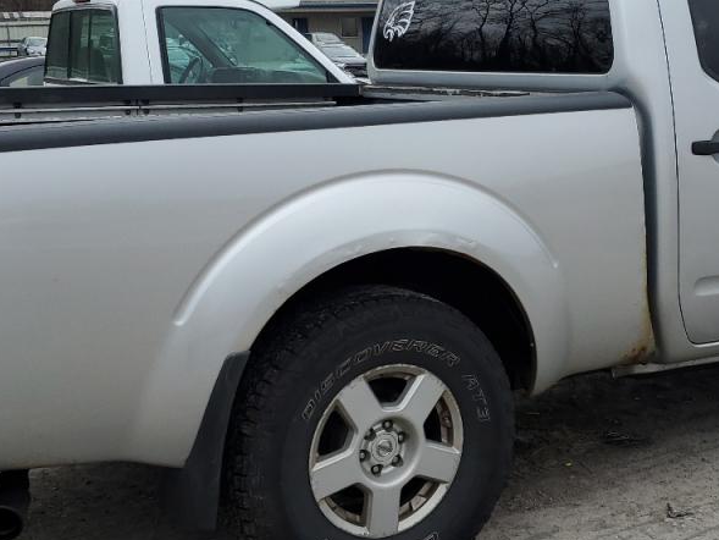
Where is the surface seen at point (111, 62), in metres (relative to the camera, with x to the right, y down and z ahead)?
(-1.53, -1.29, 7.57)

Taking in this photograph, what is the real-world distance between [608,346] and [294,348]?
1131 mm

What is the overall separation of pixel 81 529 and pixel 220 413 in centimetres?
125

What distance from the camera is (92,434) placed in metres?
3.01

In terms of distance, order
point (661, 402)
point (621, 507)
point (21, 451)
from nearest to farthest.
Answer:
point (21, 451) < point (621, 507) < point (661, 402)

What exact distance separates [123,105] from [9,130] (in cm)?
204

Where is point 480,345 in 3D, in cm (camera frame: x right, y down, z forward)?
(34, 21, 335)

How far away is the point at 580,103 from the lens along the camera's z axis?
357 centimetres

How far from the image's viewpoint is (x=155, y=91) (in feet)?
16.1

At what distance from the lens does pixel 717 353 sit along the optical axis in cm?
392

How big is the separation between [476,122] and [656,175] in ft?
2.20

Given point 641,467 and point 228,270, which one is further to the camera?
point 641,467

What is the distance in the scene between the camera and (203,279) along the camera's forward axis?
3007 mm

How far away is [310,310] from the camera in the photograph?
318 cm

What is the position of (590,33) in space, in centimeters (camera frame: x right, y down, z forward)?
(77, -79, 390)

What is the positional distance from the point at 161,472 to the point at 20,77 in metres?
8.74

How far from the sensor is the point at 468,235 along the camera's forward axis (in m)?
3.31

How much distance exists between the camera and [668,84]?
146 inches

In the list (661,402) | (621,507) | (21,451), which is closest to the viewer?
(21,451)

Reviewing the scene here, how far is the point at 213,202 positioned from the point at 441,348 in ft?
2.48

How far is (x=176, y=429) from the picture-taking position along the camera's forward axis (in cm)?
305

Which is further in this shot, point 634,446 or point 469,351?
point 634,446

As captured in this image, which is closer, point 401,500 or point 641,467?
point 401,500
